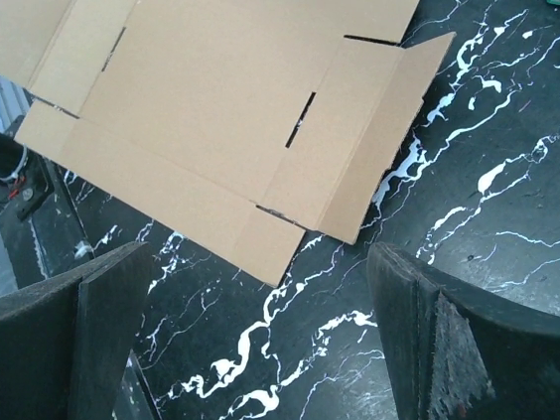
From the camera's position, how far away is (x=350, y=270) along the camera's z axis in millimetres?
310

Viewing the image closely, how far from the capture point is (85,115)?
42.6cm

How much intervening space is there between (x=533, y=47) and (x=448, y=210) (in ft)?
0.471

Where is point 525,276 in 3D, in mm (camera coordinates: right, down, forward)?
(161, 44, 256)

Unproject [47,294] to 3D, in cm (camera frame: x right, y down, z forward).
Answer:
(-5.4, 1.9, 8.9)

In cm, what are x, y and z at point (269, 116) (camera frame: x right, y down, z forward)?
(-1.0, -9.2, 38.4)

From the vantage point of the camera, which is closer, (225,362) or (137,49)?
(225,362)

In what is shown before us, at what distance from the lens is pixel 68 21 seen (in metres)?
0.426

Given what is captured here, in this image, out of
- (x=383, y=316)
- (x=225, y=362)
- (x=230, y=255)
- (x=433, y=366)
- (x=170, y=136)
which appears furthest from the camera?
(x=170, y=136)

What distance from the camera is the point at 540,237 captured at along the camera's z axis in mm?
258

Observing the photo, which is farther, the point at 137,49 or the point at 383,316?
the point at 137,49

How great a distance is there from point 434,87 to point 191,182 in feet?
0.797

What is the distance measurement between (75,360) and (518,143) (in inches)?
11.94

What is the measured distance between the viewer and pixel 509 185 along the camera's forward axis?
0.276 metres

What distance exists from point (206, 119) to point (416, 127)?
0.208 meters

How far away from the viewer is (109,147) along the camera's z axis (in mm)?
423

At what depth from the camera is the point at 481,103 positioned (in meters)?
0.302

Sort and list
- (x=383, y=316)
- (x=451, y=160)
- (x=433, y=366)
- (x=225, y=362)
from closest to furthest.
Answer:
(x=433, y=366) → (x=383, y=316) → (x=451, y=160) → (x=225, y=362)

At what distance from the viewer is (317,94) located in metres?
0.370

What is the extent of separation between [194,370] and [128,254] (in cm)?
25.6

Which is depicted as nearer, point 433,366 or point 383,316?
point 433,366

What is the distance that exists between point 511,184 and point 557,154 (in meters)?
0.035

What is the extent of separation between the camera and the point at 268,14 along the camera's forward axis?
1.341ft
